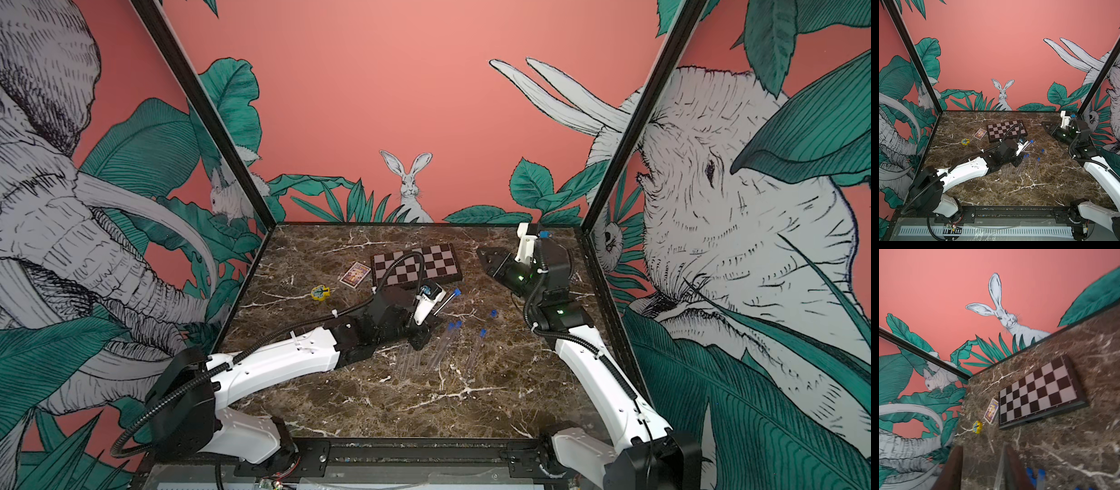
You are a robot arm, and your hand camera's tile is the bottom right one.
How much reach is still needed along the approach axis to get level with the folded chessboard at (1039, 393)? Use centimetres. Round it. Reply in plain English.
Ignoring sideways offset, the folded chessboard at (1039, 393) is ahead of the fingertips along the approach axis by 27 centimetres.
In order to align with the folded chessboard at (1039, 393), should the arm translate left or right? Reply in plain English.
Measured against the claw, the folded chessboard at (1039, 393) lies right.
